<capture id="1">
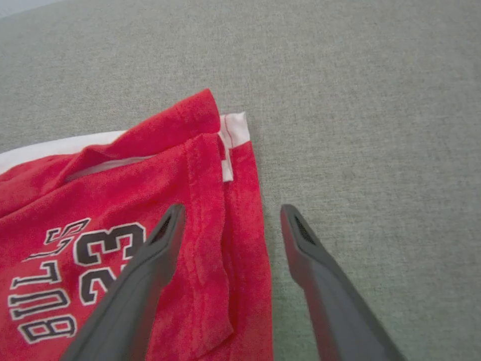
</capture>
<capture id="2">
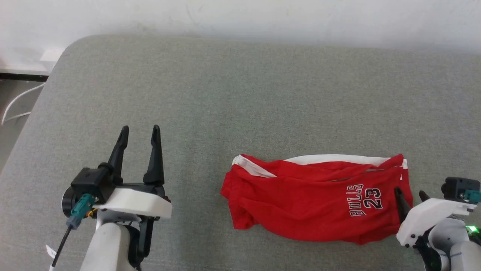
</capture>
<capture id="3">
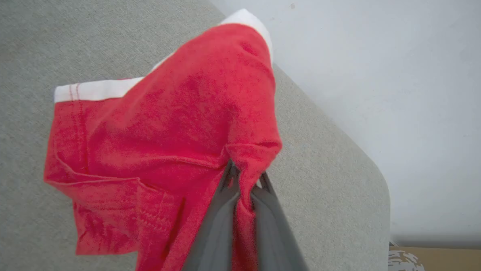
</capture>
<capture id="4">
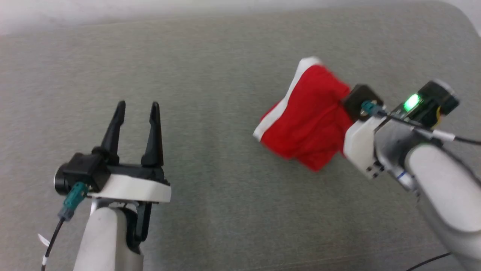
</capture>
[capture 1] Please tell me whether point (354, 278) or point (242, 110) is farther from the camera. point (242, 110)
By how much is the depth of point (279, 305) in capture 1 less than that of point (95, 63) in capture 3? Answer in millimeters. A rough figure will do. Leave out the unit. 106
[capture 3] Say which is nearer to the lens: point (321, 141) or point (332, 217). point (332, 217)
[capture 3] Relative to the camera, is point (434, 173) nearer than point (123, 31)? no
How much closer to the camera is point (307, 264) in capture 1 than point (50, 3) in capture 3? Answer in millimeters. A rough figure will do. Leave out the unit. 144
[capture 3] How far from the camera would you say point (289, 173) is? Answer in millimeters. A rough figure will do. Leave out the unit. 258
